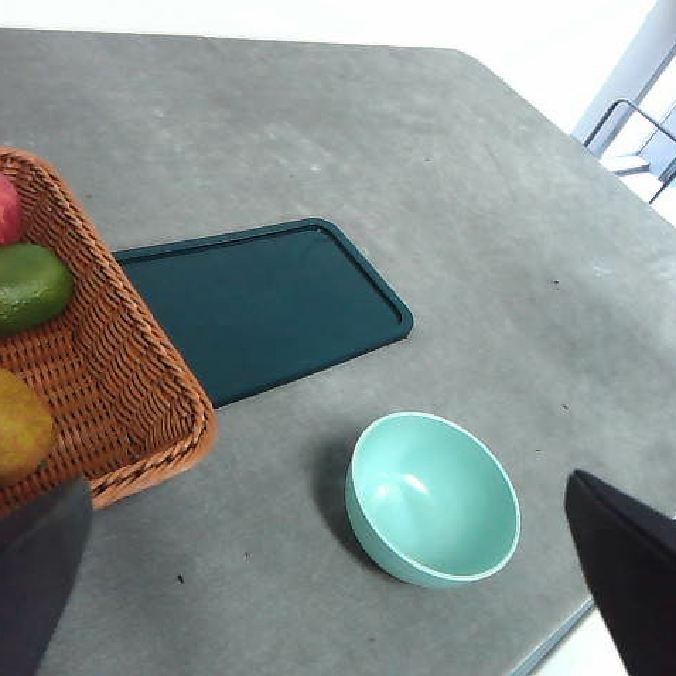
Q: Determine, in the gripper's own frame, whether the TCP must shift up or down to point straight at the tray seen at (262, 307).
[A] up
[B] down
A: [B]
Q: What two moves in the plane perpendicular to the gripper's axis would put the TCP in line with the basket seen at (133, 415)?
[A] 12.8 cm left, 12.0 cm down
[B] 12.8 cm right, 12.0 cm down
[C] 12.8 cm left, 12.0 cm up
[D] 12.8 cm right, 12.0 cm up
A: [A]
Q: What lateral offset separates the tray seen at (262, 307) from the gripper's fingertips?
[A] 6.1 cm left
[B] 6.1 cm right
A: [A]
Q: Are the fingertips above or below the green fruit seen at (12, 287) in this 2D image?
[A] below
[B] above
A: [A]
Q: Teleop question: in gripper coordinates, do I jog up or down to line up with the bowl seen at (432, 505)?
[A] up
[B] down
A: [B]
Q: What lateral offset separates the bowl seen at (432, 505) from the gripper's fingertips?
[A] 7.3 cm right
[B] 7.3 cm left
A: [A]
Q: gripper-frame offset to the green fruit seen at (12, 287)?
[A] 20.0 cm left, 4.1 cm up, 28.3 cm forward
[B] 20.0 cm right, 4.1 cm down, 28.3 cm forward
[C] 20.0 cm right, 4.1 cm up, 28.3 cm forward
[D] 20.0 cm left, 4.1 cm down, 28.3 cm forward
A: [D]
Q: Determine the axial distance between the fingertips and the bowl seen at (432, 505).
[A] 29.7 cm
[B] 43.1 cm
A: [A]
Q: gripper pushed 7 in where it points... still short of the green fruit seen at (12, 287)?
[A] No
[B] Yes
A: [B]
